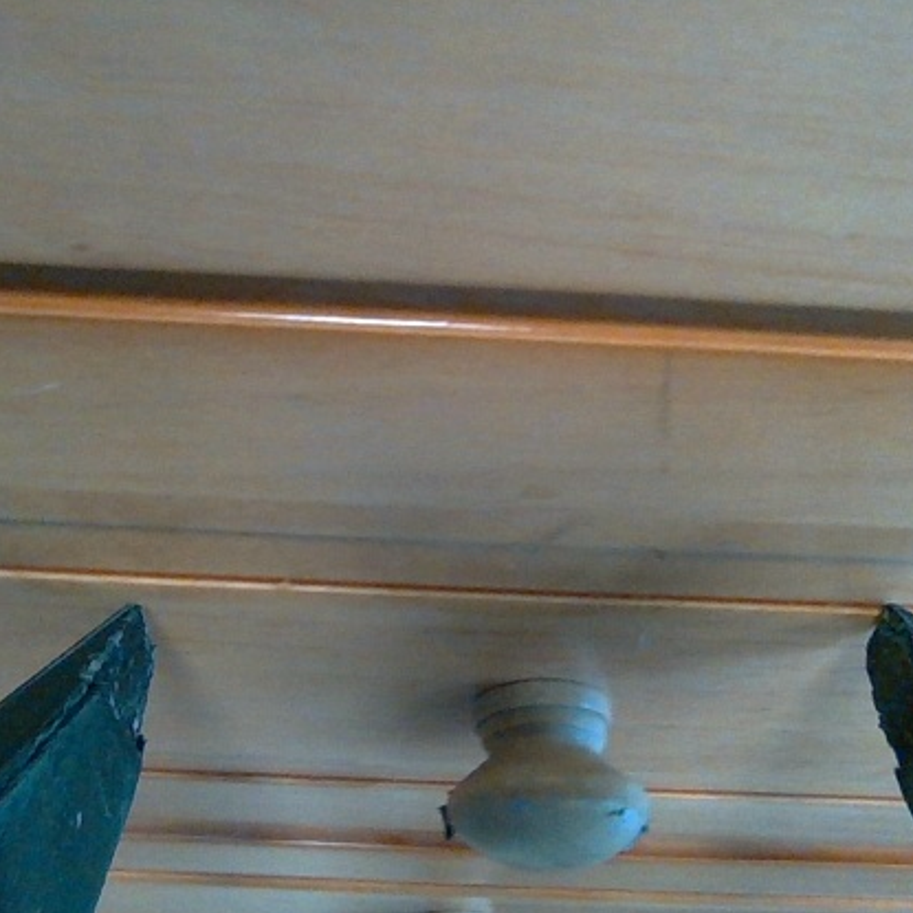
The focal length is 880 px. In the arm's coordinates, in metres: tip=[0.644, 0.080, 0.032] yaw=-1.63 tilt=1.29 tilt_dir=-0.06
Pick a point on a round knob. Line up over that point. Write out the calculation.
Round knob: pixel (544, 786)
Going straight down, the gripper lands at: (488, 627)
Offset right in the picture ≈ 0.008 m
Offset up in the picture ≈ -0.012 m
Picture right, in the arm's axes = (cos(yaw), sin(yaw)) = (cos(-1.63), sin(-1.63)) = (-0.059, -0.998)
Picture up, in the arm's axes = (-sin(yaw), cos(yaw)) = (0.998, -0.059)
Move = offset right × picture right + offset up × picture up = 0.008 × (-0.059, -0.998) + (-0.012) × (0.998, -0.059) = (-0.012, -0.007) m
Goal = tip + move = (0.644, 0.080) + (-0.012, -0.007) = (0.632, 0.073) m
Distance to move = √((-0.012)² + (-0.007)²) = 0.014 m
Lined up before the move (within 0.02 m)? 0.014 < 0.02, so yes
